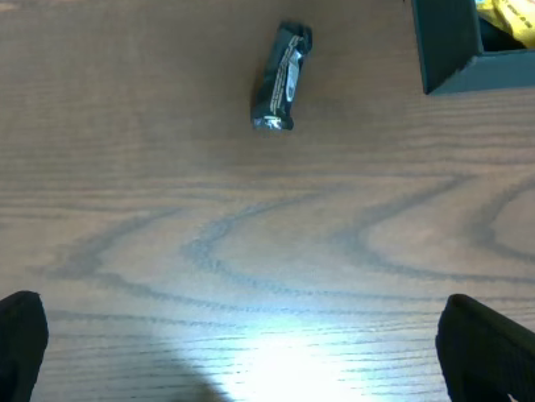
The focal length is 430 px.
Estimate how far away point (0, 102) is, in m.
0.35
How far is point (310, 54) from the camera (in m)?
0.34
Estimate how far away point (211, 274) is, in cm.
32.0
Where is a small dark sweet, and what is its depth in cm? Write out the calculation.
Position in the image: (291, 46)
Opposite edges: (270, 129), (295, 22)
Span in pixels = √((295 − 270)² + (129 − 22)²) = 110 px
Physical span ≈ 8.4 cm
Distance from the camera = focal length × physical span ÷ span in pixels = 430 × 8.4 ÷ 110 = 32.8 cm
